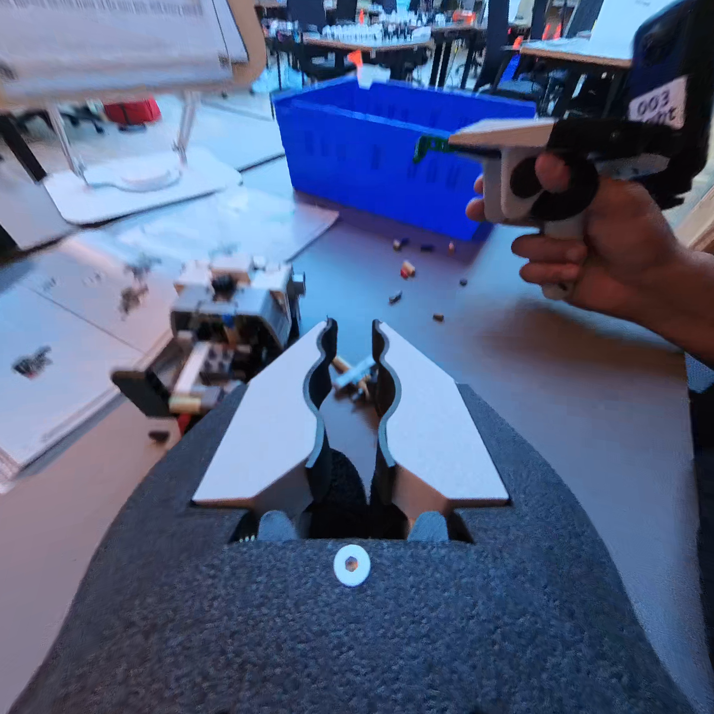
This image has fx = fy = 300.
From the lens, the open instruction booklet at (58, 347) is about 23 cm away.
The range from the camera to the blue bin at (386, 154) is 34 cm.
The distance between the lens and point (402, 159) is 33 cm.
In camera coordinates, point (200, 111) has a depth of 340 cm.
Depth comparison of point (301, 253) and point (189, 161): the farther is point (189, 161).
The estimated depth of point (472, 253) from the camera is 35 cm.
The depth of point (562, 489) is 7 cm.
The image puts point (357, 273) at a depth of 31 cm.
